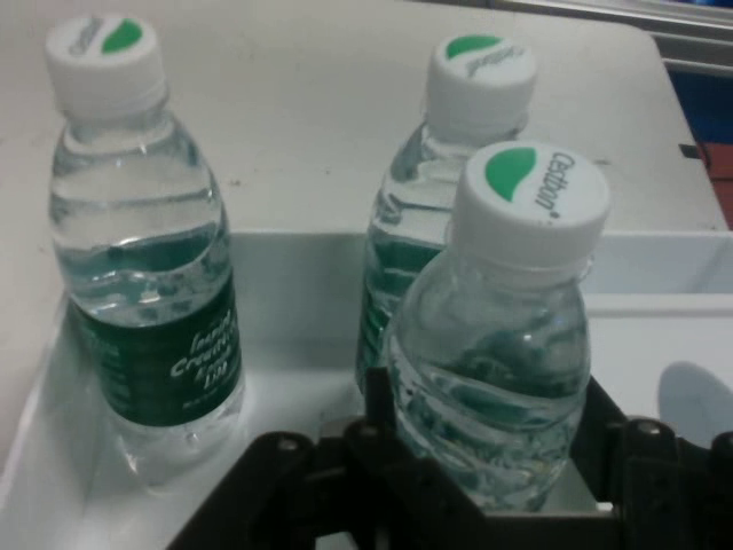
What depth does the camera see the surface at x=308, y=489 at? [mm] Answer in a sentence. The camera sees the surface at x=308, y=489 at a depth of 126 mm.
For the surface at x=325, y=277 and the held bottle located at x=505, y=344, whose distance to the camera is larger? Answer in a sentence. For the surface at x=325, y=277 versus the held bottle located at x=505, y=344, the deeper object is the surface at x=325, y=277.
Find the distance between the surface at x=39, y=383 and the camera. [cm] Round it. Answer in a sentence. The camera is separated from the surface at x=39, y=383 by 25 cm.
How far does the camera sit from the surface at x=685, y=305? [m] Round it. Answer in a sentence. From where the picture was taken, the surface at x=685, y=305 is about 0.30 m away.
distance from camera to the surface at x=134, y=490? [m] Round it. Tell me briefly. The depth of the surface at x=134, y=490 is 0.30 m.
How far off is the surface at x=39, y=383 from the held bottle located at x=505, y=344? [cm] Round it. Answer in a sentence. The actual distance between the held bottle located at x=505, y=344 and the surface at x=39, y=383 is close to 17 cm.
